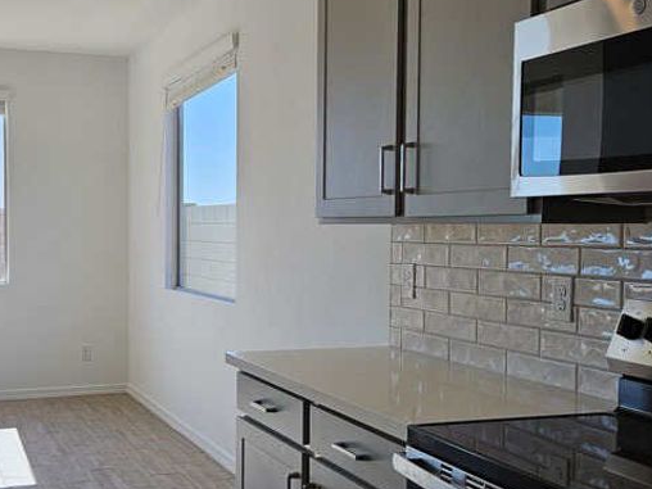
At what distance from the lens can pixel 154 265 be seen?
6.15 meters

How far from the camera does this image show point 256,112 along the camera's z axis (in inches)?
173

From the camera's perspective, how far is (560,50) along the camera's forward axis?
1902 millimetres

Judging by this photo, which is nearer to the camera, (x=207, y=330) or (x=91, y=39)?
(x=207, y=330)

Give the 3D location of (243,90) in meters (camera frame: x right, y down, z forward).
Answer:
(-0.43, -0.79, 4.55)

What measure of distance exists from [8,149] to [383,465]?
17.1 ft

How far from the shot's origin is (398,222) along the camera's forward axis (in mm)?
2716

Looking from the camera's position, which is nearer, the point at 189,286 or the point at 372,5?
the point at 372,5

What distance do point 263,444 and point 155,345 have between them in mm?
3612

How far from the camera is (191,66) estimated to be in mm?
5243

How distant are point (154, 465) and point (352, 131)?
8.90 feet

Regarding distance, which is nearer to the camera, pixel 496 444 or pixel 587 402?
pixel 496 444

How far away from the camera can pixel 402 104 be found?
251 centimetres

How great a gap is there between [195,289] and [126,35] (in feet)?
6.05

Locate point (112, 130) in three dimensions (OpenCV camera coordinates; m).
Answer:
(-1.65, -0.88, 6.75)

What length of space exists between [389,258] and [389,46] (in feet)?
2.75

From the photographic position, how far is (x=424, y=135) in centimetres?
241

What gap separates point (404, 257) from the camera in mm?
3026

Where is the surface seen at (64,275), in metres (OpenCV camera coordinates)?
(-1.99, 0.23, 6.62)

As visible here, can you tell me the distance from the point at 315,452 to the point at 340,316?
1225 millimetres

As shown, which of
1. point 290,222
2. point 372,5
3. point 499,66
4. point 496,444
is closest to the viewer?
point 496,444

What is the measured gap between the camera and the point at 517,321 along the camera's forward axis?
8.09 ft

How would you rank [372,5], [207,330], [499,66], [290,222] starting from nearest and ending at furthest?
[499,66]
[372,5]
[290,222]
[207,330]
